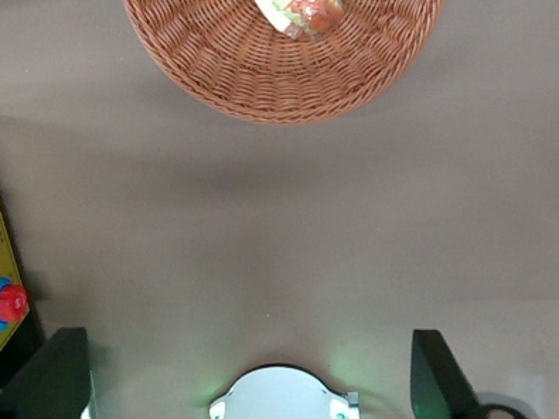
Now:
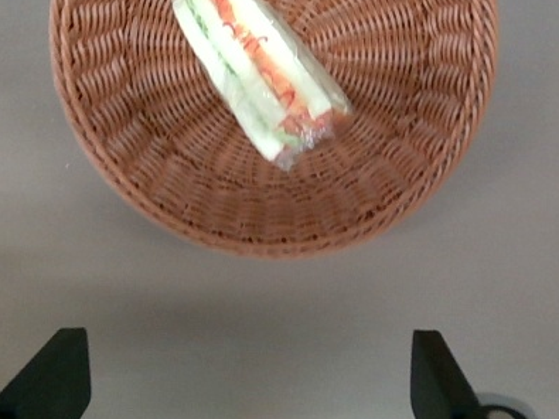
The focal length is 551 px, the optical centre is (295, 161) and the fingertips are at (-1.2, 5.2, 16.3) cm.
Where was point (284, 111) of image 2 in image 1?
out of view
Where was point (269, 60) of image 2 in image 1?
out of view
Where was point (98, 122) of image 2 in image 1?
[150, 17]
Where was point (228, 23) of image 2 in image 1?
out of view
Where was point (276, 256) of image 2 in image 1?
[285, 122]
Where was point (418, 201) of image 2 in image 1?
[392, 78]
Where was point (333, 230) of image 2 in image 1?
[328, 101]
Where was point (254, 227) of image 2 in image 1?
[267, 100]
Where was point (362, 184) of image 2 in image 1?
[351, 68]
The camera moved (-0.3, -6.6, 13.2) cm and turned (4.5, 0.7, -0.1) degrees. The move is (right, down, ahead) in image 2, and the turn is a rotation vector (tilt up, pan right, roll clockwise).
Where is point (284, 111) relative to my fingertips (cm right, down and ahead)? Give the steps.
Same point in image 1: out of view, so can't triangulate
Depth by eye ≈ 30.1 cm
Right of the camera = (x - centre x) * depth / focal length = (284 - 295) * 30.1 / 551 = -0.6 cm
Down from the camera = (y - centre y) * depth / focal length = (111 - 161) * 30.1 / 551 = -2.7 cm
From the fingertips = (right, down, depth) - fingertips = (-0.6, -2.7, 30.1) - (-1.2, 5.2, 16.3) = (0.6, -7.9, 13.8) cm
If I closed now, would that point be between the fingertips? no
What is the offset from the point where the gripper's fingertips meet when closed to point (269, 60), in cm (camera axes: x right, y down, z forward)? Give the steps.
Same point in image 1: out of view, so can't triangulate
Depth by eye ≈ 31.4 cm
Right of the camera = (x - centre x) * depth / focal length = (269 - 295) * 31.4 / 551 = -1.5 cm
Down from the camera = (y - centre y) * depth / focal length = (60 - 161) * 31.4 / 551 = -5.8 cm
From the fingertips = (right, down, depth) - fingertips = (-1.5, -5.8, 31.4) - (-1.2, 5.2, 16.3) = (-0.3, -11.0, 15.1) cm
If I closed now, would that point be between the fingertips? no
